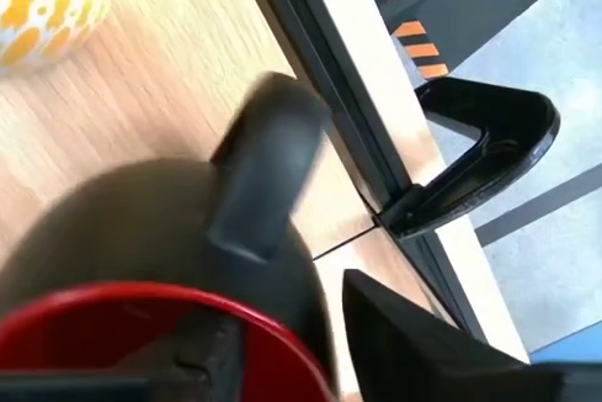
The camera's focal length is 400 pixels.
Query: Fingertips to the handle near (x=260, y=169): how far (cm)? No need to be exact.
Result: Something like 4cm.
